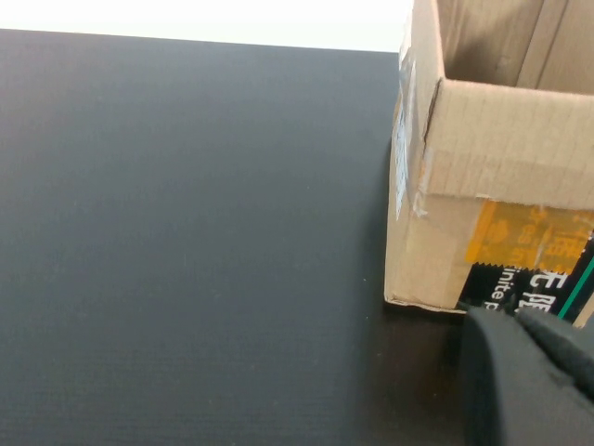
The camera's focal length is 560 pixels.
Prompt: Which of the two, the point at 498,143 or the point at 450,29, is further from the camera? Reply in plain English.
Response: Measured from the camera, the farther of the point at 498,143 and the point at 450,29 is the point at 450,29.

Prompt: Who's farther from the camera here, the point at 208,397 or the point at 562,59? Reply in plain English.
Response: Between the point at 562,59 and the point at 208,397, the one that lies farther from the camera is the point at 562,59.

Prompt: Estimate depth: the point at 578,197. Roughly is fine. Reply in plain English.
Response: Along the camera's viewing axis, the point at 578,197 is 10in out.

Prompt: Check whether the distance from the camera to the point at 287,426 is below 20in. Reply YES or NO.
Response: YES

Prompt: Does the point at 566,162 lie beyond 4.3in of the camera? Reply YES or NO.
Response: YES

